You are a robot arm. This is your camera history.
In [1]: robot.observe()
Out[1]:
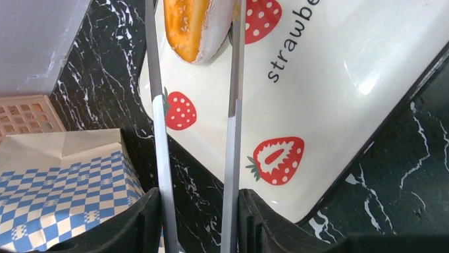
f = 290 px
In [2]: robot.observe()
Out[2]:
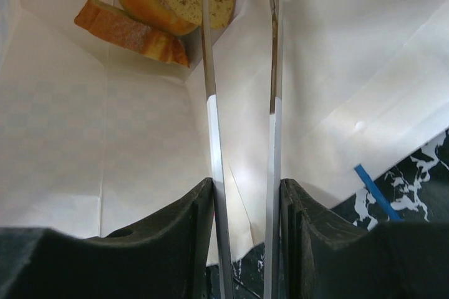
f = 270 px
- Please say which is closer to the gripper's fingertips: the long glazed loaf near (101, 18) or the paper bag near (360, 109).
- The paper bag
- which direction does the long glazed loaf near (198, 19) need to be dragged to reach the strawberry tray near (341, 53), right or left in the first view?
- Right
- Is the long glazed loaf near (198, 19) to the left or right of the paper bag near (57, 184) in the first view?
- Right
